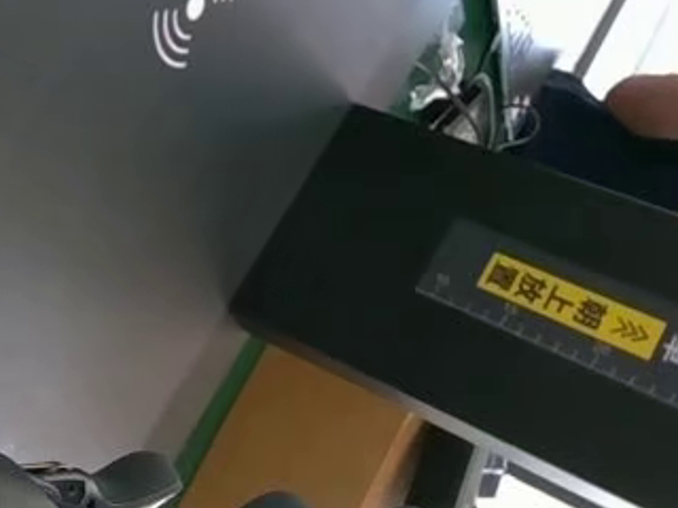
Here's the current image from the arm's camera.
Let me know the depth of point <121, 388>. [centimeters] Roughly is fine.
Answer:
Roughly 45 centimeters.
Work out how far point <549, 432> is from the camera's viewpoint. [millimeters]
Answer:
Close to 455 millimeters.
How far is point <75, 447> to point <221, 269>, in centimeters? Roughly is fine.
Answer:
Around 12 centimeters, point to point.
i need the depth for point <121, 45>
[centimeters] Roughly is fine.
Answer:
Roughly 36 centimeters.
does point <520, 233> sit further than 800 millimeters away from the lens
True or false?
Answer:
false
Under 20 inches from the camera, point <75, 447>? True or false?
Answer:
true
